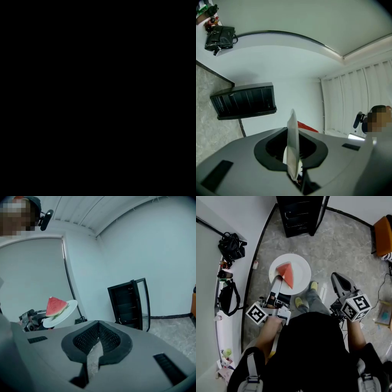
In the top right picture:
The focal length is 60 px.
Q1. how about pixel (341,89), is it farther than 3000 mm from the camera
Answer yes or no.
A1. no

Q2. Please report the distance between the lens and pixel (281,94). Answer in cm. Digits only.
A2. 152.5

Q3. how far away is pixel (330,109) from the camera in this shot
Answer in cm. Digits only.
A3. 185.6

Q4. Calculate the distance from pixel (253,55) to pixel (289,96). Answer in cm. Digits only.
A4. 124.2

